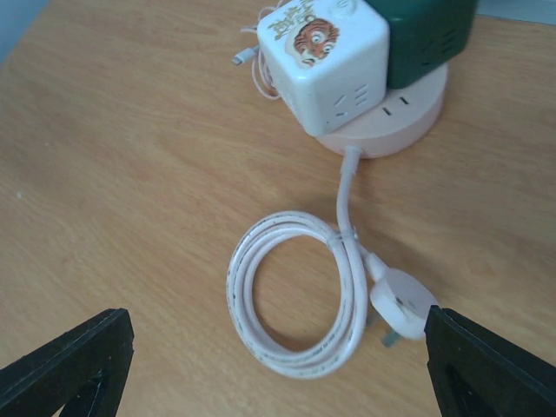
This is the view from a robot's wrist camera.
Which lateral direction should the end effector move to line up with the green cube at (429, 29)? Right
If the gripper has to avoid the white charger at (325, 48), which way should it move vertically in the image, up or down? Down
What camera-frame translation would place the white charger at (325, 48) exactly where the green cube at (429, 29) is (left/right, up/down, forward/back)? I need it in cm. Right 5.6 cm, then up 1.4 cm, then forward 0.8 cm
